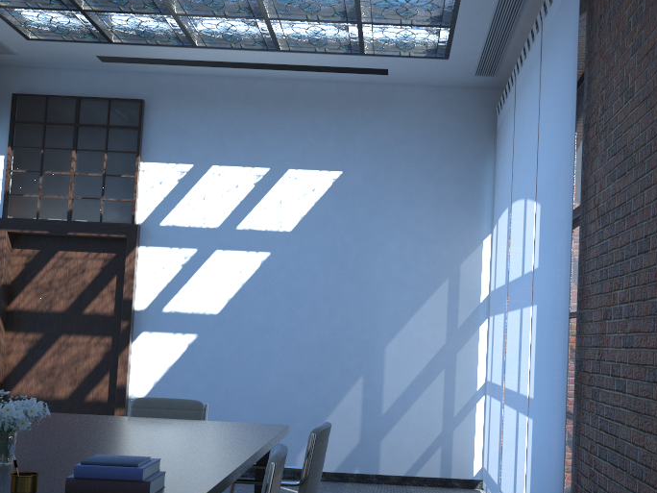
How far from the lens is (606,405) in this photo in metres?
3.90

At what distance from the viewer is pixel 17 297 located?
8769mm

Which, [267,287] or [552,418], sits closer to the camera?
[552,418]

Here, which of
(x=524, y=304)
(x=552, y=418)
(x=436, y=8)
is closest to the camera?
(x=552, y=418)

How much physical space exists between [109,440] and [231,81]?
5091 millimetres

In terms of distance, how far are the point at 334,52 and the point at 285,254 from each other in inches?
79.9

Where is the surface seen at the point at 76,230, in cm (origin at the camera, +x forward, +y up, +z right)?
(865, 16, -250)

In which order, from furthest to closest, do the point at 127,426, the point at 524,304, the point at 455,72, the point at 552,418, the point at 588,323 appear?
the point at 455,72, the point at 524,304, the point at 127,426, the point at 552,418, the point at 588,323

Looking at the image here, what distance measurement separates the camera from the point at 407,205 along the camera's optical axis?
8531mm

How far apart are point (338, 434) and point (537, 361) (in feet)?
11.0

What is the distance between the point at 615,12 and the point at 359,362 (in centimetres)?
493

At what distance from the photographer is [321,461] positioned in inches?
181

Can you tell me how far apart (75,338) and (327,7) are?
4203 millimetres

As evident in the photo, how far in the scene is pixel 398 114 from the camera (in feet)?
28.3

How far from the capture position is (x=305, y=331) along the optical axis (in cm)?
846

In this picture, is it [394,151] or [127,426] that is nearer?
[127,426]

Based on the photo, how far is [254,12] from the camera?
7087mm

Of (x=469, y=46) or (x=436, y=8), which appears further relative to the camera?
(x=469, y=46)

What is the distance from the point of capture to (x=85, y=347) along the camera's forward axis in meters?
8.67

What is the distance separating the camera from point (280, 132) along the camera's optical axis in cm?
871

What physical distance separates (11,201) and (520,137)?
16.8 feet

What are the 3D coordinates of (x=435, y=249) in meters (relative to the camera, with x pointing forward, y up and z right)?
(8.46, -0.03, 1.07)

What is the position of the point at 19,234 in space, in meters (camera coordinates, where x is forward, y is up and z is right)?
(8.84, 0.12, -3.11)
